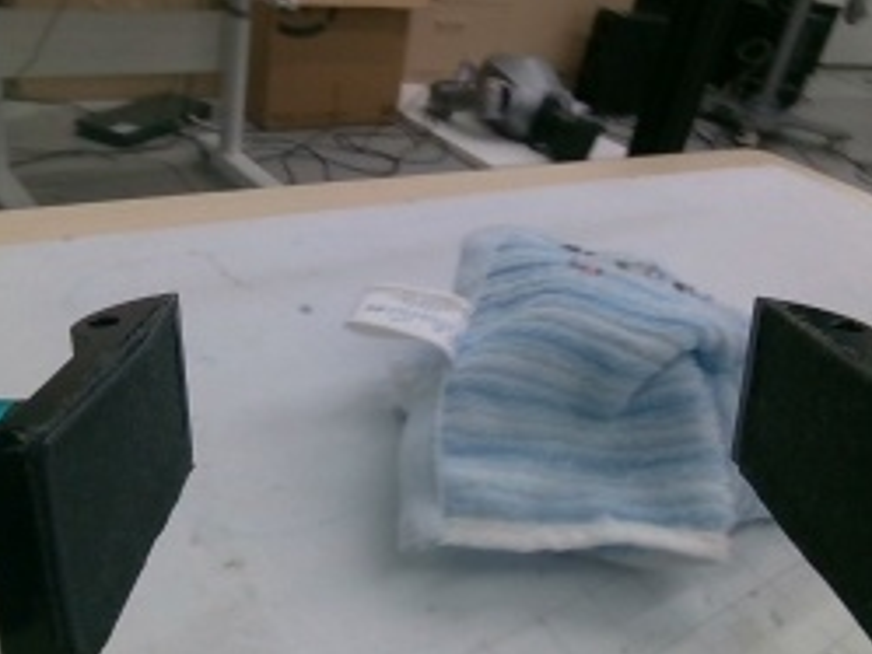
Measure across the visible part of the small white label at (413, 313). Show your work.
Physical size ≈ 3.1 cm
Edge pixels: (366, 298), (459, 329)
Size in the image = √((459 − 366)² + (329 − 298)²) = 98 px
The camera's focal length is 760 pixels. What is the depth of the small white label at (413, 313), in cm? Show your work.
Depth = focal length × physical size / size in the image = 760 × 3.1 / 98 = 24.0 cm
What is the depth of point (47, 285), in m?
0.328
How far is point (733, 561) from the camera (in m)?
0.247
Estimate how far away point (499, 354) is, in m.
0.230
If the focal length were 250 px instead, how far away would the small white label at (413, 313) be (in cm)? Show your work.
Depth = focal length × physical size / size in the image = 250 × 3.1 / 98 = 7.9 cm
